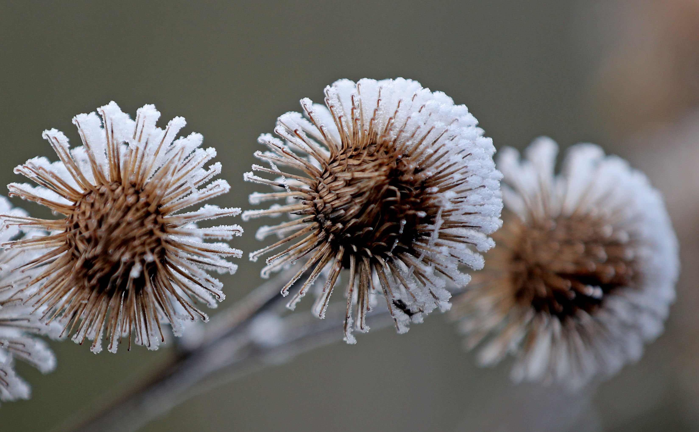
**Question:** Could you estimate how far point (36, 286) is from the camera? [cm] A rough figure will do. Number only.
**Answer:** 7

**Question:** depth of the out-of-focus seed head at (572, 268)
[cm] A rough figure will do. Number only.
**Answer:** 9

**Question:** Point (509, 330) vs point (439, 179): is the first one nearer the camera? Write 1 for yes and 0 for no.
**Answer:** 0

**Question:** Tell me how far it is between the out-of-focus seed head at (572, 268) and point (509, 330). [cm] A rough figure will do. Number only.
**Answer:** 1

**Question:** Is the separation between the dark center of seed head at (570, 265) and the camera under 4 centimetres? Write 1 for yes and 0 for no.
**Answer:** 0

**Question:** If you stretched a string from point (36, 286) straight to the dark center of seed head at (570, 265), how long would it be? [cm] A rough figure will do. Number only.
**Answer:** 6

